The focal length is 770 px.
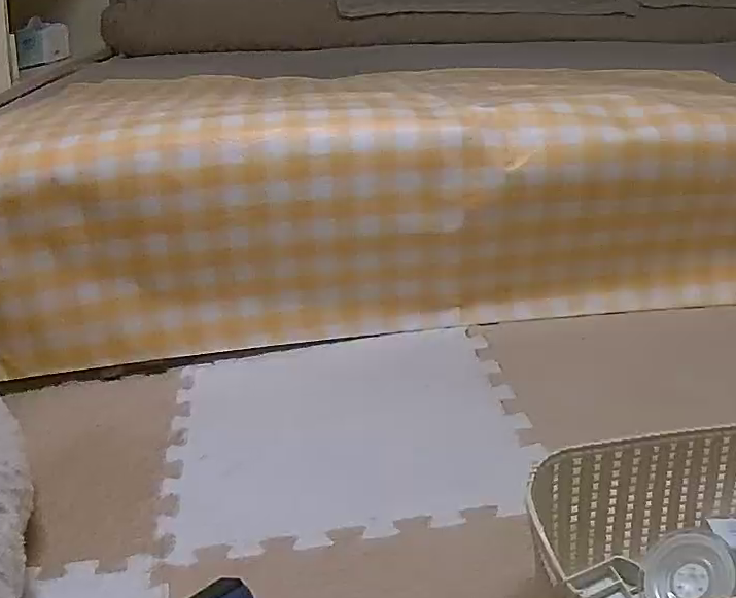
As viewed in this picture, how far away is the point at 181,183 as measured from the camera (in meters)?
0.675

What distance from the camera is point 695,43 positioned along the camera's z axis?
1.770 metres

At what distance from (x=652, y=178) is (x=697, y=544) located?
0.421m

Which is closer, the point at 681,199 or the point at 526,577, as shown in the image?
the point at 526,577

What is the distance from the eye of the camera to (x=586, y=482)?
1.373 feet

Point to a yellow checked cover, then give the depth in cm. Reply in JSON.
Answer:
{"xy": [369, 192], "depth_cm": 69.4}

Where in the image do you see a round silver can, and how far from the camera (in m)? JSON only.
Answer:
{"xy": [690, 570], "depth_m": 0.385}

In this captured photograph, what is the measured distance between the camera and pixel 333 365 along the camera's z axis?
0.726m

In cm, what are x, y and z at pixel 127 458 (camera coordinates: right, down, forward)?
(-20.4, 12.6, 61.0)

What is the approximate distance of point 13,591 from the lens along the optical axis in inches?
16.40

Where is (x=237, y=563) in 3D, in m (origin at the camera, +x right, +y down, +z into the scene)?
(-0.091, 0.172, 0.486)

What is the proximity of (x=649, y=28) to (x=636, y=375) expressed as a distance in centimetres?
139.1

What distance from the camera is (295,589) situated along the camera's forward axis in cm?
45.9

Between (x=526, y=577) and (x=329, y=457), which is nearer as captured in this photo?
(x=526, y=577)

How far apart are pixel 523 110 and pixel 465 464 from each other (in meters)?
0.343

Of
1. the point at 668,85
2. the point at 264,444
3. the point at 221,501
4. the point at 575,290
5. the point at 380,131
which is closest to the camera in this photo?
the point at 221,501

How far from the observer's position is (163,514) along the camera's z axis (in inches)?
21.27

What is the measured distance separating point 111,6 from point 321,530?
1.518 m

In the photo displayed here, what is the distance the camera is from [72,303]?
2.329 feet
